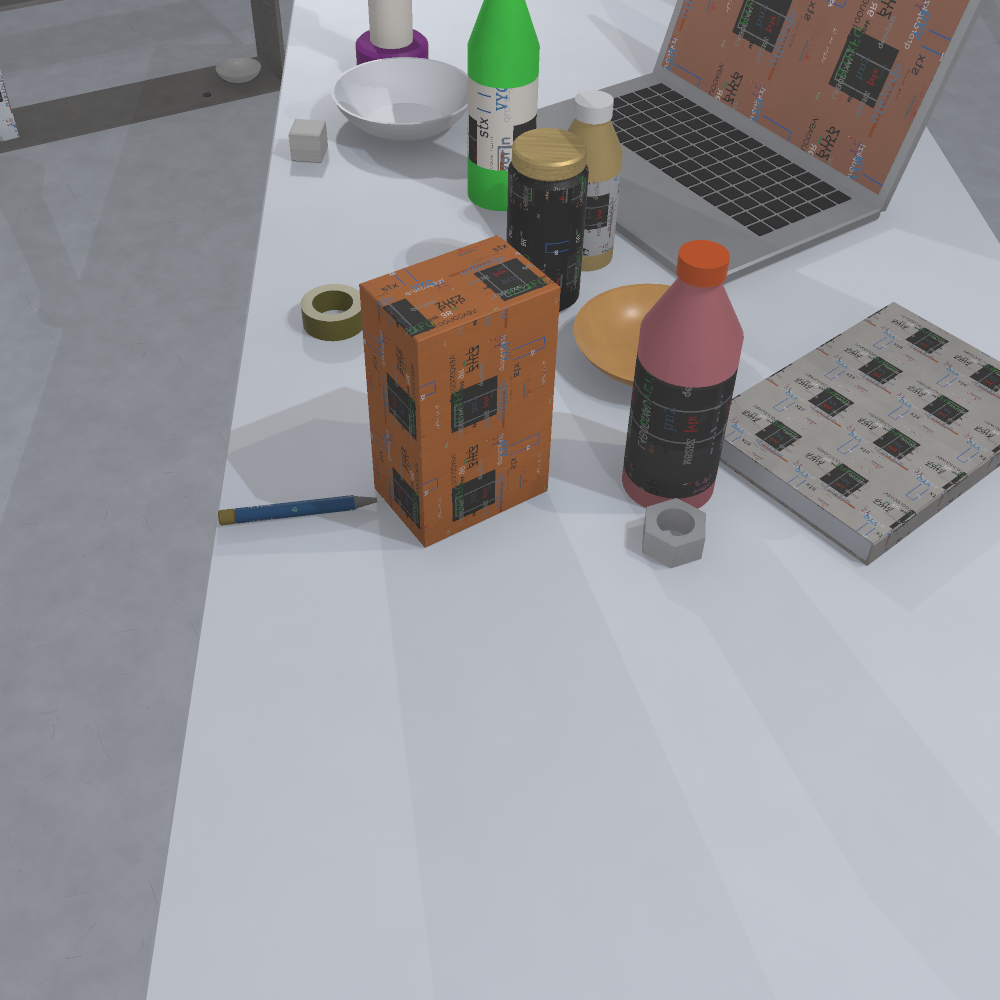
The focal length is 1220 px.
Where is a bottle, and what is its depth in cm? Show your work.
Position in the image: (683, 383)
Opposite edges: (635, 368), (734, 381)
Size in the image = sqrt((734 - 635)^2 + (381 - 368)^2) = 100 px
Actual size: about 6.1 cm
Distance from the camera = focal length * actual size / size in the image = 1220 * 6.1 / 100 = 74.4 cm
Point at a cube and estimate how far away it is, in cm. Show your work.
Position in the image: (308, 140)
Opposite edges: (308, 120), (308, 161)
Size in the image = 161 - 120 = 41 px
Actual size: about 3.7 cm
Distance from the camera = focal length * actual size / size in the image = 1220 * 3.7 / 41 = 110.1 cm
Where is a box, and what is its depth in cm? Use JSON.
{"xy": [460, 385], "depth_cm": 71.4}
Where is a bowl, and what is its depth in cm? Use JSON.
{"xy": [402, 97], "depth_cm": 121.5}
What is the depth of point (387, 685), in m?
0.713
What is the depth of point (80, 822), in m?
1.447
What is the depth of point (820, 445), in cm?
83.8
